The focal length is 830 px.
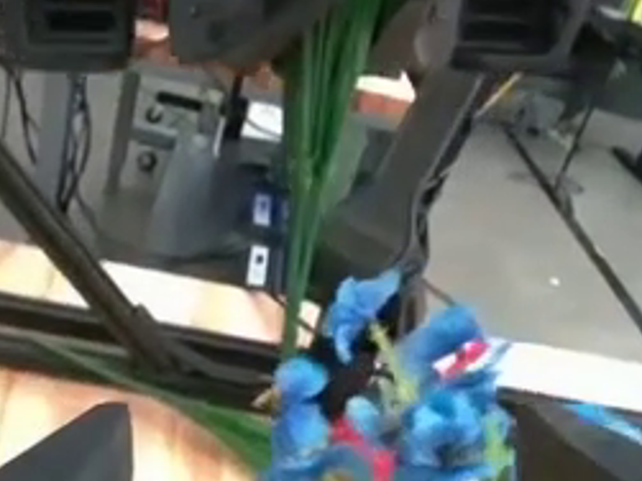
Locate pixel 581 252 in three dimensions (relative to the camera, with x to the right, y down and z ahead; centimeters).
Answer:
(109.0, 5.3, 358.3)

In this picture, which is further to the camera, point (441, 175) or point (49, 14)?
point (441, 175)

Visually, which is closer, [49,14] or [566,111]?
[49,14]

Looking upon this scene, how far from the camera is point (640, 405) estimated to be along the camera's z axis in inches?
30.73

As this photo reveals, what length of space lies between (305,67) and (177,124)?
267.6cm

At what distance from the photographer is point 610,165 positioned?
16.103 ft

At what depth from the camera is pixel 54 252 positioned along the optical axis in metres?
0.558

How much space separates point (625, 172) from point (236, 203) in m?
3.089

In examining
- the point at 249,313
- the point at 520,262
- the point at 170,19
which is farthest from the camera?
the point at 520,262

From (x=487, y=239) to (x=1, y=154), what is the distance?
3040 mm

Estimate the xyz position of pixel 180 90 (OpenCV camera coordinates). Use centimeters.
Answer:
(-49.5, -51.8, 292.4)

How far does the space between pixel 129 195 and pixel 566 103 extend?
282.2cm

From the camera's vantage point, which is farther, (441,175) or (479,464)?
(441,175)

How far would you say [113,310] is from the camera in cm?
58.7

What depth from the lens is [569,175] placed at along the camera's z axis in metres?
4.551

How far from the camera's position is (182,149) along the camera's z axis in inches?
104.22

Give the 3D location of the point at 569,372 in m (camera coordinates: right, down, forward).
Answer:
(0.237, 0.127, 0.808)

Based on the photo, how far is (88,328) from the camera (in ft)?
2.082

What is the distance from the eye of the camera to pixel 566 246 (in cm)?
360.1

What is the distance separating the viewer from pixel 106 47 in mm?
261

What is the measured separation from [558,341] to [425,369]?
268.6 cm

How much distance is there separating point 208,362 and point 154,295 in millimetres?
134

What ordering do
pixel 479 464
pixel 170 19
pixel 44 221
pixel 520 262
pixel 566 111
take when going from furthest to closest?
pixel 566 111 > pixel 520 262 > pixel 44 221 > pixel 170 19 > pixel 479 464
